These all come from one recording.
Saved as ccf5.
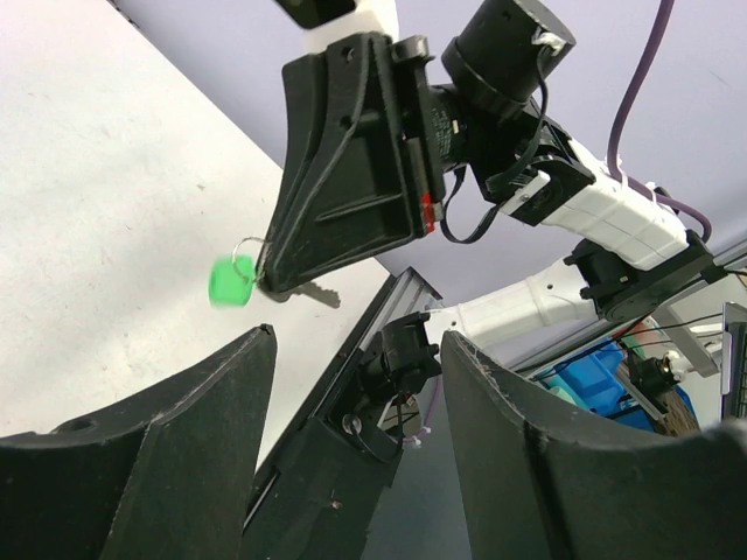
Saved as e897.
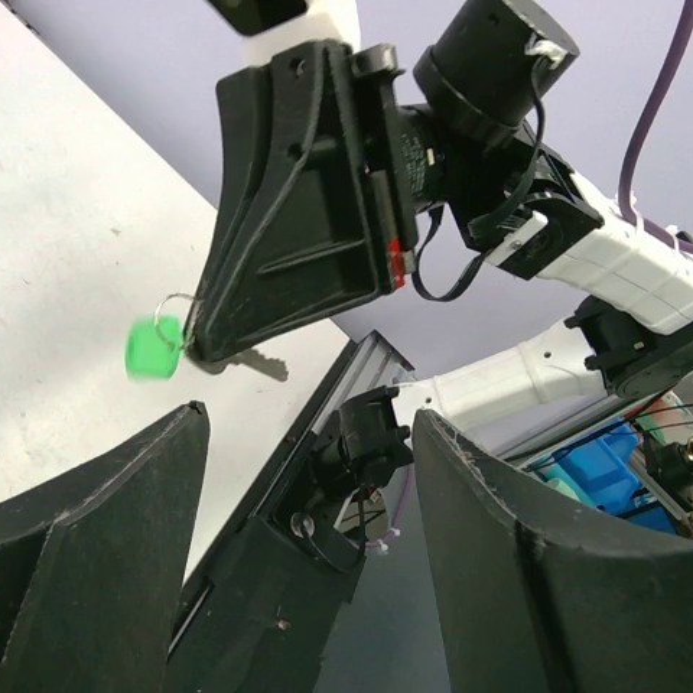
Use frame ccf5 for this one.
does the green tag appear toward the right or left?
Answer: left
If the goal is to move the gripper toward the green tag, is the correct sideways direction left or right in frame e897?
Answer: left
